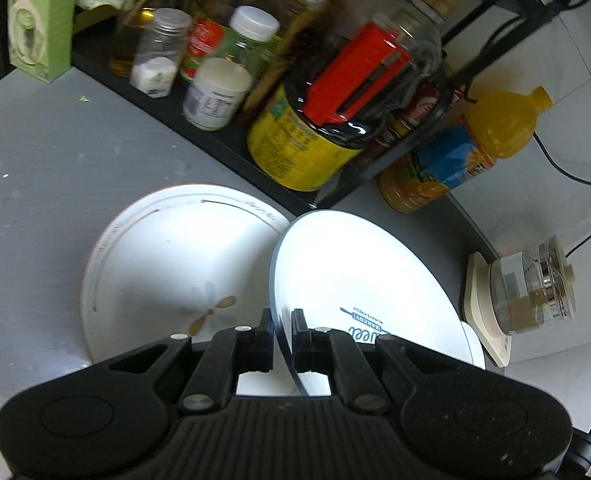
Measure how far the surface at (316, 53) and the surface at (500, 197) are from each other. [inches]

It's about 16.4 inches.

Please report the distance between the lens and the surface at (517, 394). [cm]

Roughly 5.1 centimeters.

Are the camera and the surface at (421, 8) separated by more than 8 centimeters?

Yes.

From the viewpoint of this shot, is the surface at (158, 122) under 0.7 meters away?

Yes.

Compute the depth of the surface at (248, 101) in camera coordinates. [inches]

That's 10.7 inches.

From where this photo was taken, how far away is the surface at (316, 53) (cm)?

I'd estimate 21.6 centimeters.

